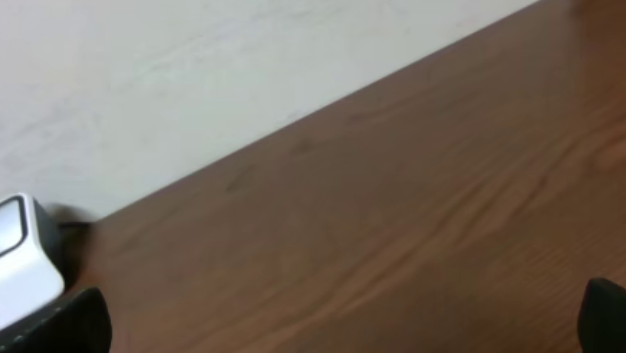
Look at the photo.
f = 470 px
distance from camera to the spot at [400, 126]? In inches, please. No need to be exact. 20 in.
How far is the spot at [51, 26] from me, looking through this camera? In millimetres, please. 514 mm.
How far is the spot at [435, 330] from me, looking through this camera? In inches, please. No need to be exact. 11 in.
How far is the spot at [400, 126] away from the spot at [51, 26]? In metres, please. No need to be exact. 0.40 m.
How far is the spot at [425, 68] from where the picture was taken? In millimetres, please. 606 mm.
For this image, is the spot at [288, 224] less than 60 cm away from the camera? Yes.
